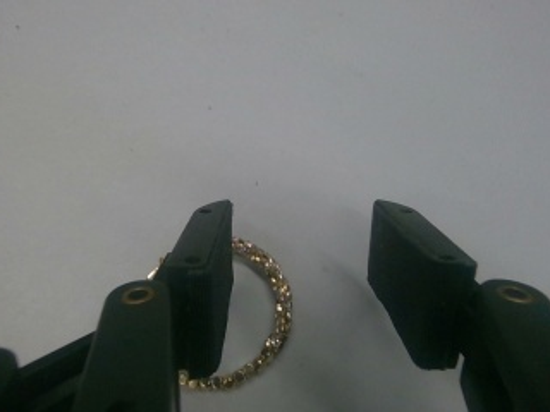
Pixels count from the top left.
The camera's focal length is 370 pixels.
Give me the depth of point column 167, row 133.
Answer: About 14.4 centimeters.
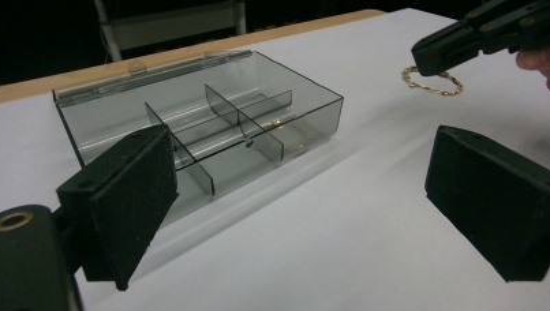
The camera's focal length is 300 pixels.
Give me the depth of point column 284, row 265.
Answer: About 17.6 centimeters.
